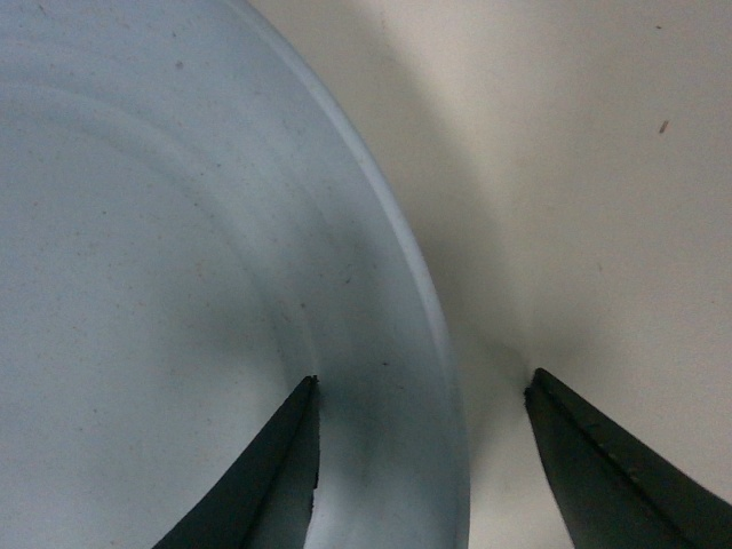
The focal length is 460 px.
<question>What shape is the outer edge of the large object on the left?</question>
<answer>Curved, like part of a circle</answer>
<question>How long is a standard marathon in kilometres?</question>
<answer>A standard marathon is about 42.2 kilometres long.</answer>
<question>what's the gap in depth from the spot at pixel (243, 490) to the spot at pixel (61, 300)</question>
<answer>4.1 cm</answer>
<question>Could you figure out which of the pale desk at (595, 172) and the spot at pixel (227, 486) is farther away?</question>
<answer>the pale desk at (595, 172)</answer>
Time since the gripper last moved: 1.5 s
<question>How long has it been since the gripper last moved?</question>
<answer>It has been 1.5 seconds since the gripper last moved.</answer>
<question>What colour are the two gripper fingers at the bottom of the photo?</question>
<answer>The gripper fingers are black.</answer>
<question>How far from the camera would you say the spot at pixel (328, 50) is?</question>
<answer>10.1 cm</answer>
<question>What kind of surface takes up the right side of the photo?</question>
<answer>A plain, pale surface</answer>
